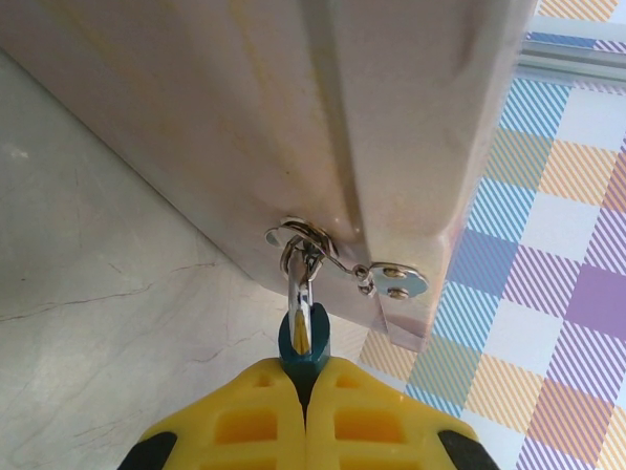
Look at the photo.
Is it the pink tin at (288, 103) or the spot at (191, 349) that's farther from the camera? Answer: the spot at (191, 349)
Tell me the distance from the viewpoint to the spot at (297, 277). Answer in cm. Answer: 9.3 cm
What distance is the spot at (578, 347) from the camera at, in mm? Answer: 595 mm
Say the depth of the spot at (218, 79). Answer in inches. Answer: 2.4 in
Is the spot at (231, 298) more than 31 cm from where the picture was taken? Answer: no
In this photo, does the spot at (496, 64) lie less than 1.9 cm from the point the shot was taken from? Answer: no
